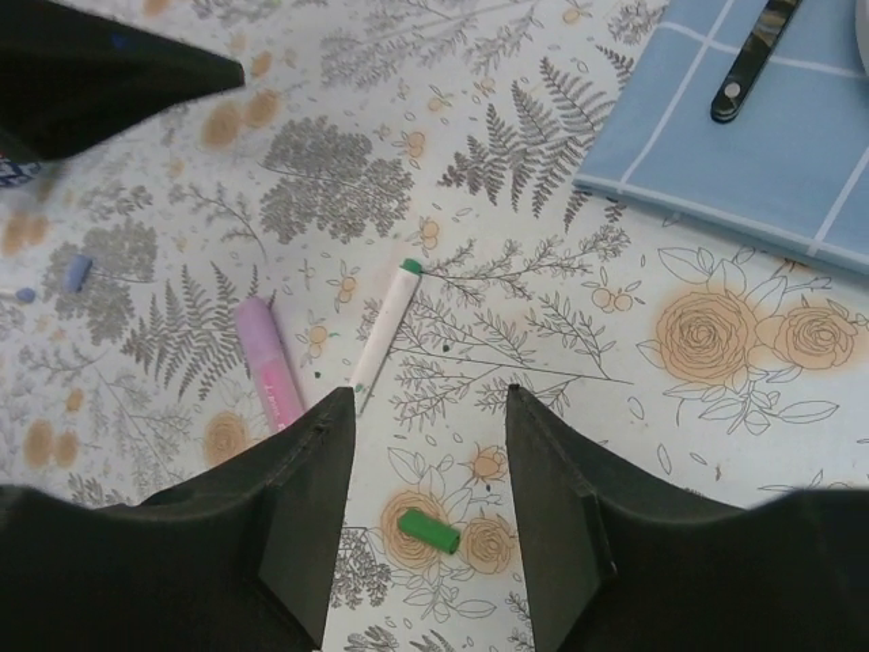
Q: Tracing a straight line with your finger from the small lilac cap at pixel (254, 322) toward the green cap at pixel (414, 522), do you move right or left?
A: right
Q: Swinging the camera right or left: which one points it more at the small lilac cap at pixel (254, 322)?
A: left
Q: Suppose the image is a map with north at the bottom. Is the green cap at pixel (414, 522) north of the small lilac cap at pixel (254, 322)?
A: yes
